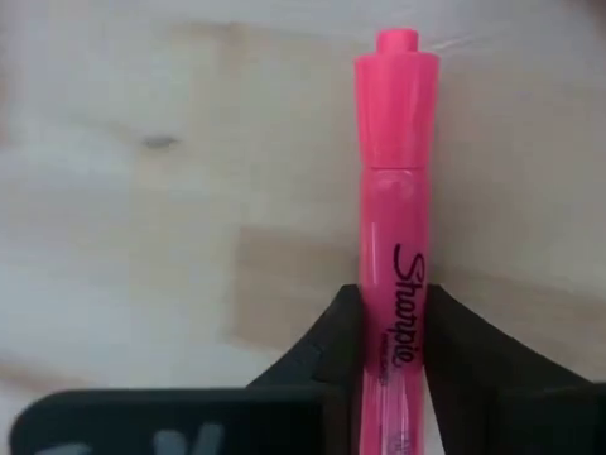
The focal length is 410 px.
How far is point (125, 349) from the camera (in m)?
0.132
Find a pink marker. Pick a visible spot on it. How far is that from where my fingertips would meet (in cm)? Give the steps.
Where the fingertips would meet: pixel (391, 299), depth ≈ 10.9 cm
Pink marker: pixel (397, 71), depth ≈ 8.7 cm
Forward = object depth - fingertip depth = 8.7 - 10.9 = -2.2 cm
Right of the fingertips ≈ -0.1 cm
Down from the fingertips ≈ -5.2 cm
Distance = √(forward² + right² + down²) = √((-2.2)² + (-0.1)² + (-5.2)²) = 5.6 cm
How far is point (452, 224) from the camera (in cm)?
10.3
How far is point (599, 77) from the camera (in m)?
0.090
